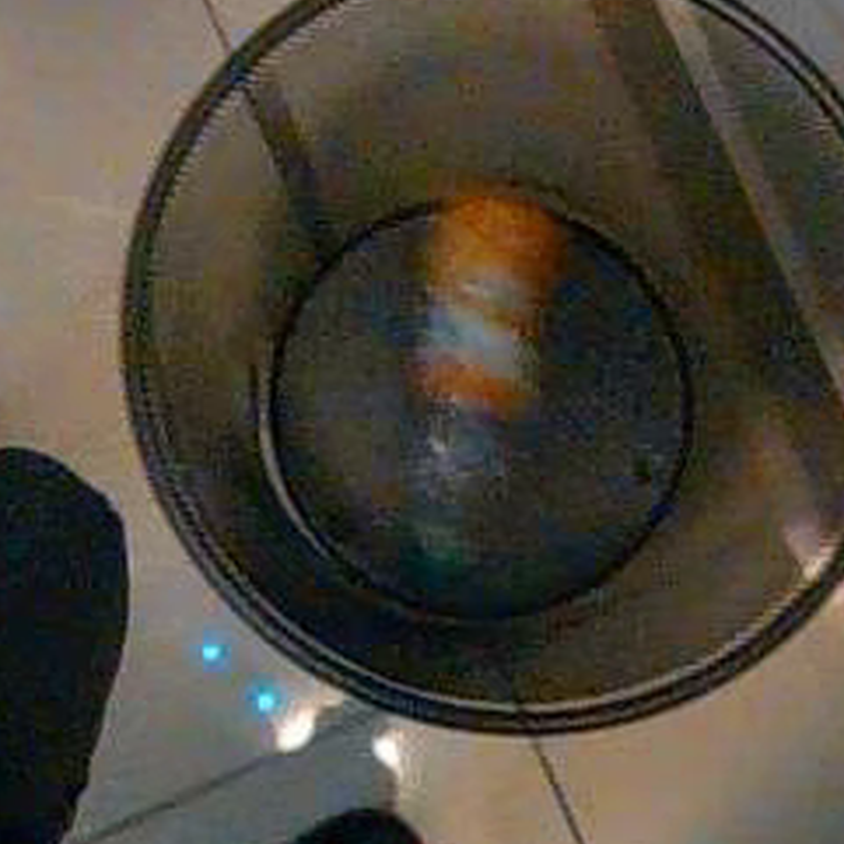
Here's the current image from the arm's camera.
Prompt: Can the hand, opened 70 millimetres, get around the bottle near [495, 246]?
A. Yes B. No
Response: A.

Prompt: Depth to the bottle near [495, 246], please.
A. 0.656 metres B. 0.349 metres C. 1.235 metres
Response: A.

